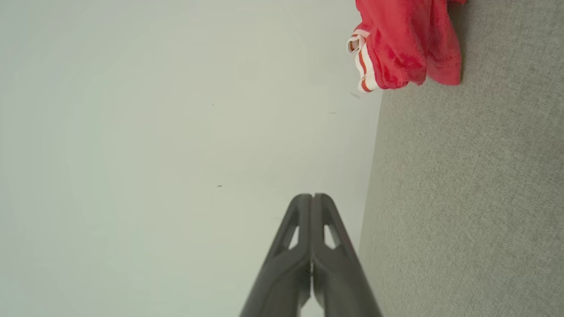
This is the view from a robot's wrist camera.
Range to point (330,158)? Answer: 626 millimeters.
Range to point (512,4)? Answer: 162 millimeters.
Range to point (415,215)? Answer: 269 millimeters.
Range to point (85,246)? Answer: 704 millimeters.
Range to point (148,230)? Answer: 686 millimeters.
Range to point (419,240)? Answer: 260 millimeters.
